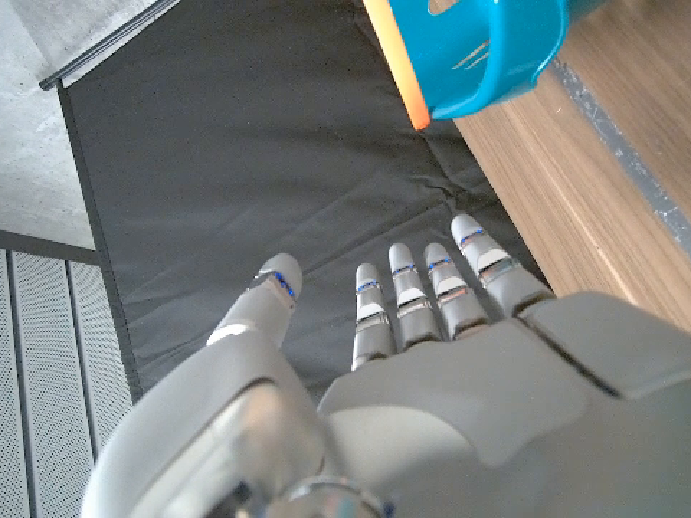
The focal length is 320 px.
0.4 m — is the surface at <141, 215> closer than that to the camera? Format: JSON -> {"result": false}
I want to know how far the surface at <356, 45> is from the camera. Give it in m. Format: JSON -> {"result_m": 0.616}
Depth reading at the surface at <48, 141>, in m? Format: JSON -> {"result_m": 1.088}
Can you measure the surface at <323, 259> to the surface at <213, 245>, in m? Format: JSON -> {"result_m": 0.246}
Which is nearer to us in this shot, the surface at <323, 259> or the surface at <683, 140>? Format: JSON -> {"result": "surface at <683, 140>"}
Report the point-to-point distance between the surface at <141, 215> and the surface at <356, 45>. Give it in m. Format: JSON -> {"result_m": 0.571}
